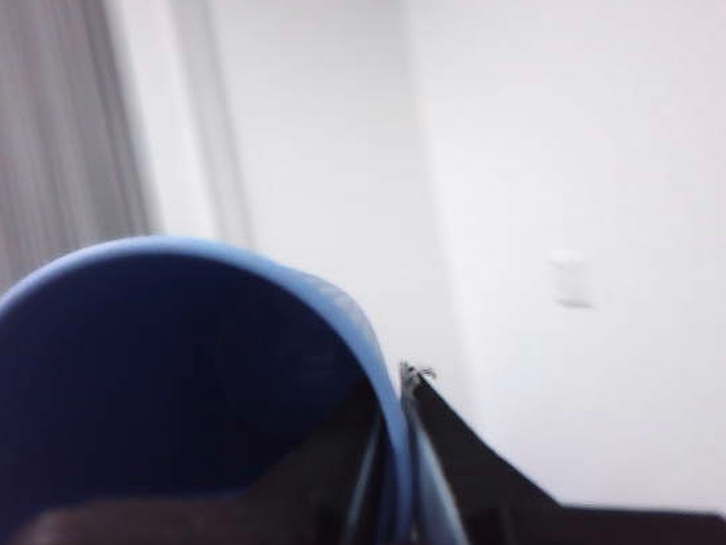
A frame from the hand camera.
The spot at <200, 109> is how far from the blue cup at <159, 393> (centimetres)? No need to be exact. Use a full sentence. Answer: The blue cup at <159, 393> and the spot at <200, 109> sit about 112 cm from each other.
The spot at <460, 117> is how far from the spot at <297, 188> (centimetres)? No need to be exact. Use a full sentence. Answer: The spot at <297, 188> and the spot at <460, 117> sit about 36 cm from each other.
The spot at <278, 317> is how far from the spot at <688, 60> (centimetres)? No need to be exact. Use a full sentence. Answer: The spot at <688, 60> and the spot at <278, 317> sit about 87 cm from each other.
